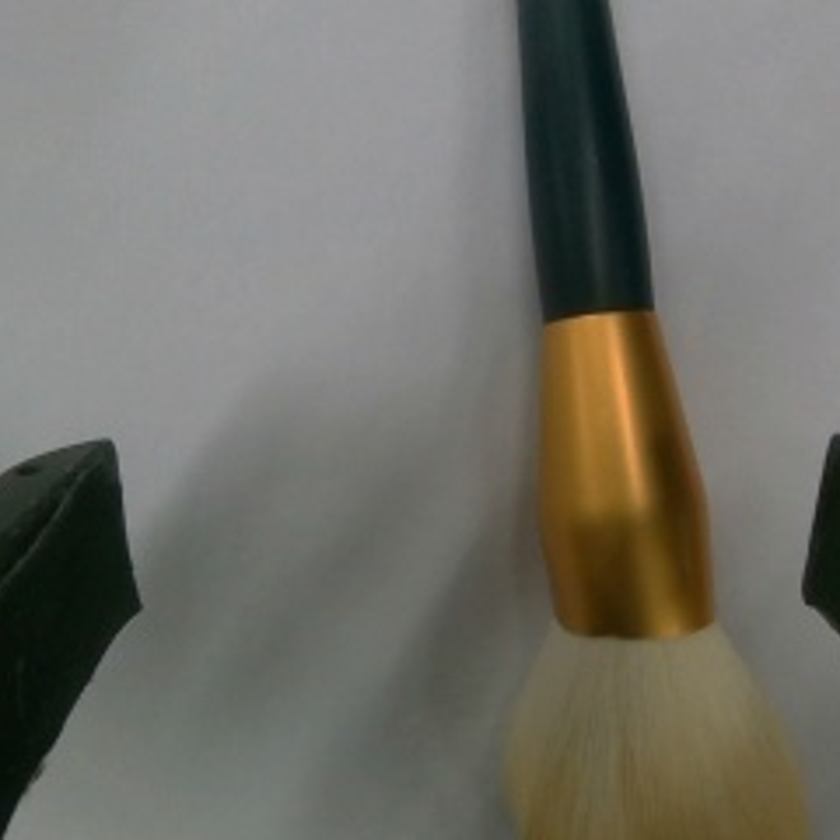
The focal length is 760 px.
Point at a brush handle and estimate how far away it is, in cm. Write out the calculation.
Position in the image: (579, 138)
Endpoints: (528, 162), (632, 150)
Span in pixels = √((632 - 528)² + (162 - 150)²) = 105 px
Physical span ≈ 1.5 cm
Depth = focal length × physical span / span in pixels = 760 × 1.5 / 105 = 10.9 cm
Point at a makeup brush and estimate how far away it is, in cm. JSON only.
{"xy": [645, 757], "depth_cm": 10.0}
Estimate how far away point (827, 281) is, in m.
0.130
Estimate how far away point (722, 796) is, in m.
0.098
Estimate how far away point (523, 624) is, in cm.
13.3
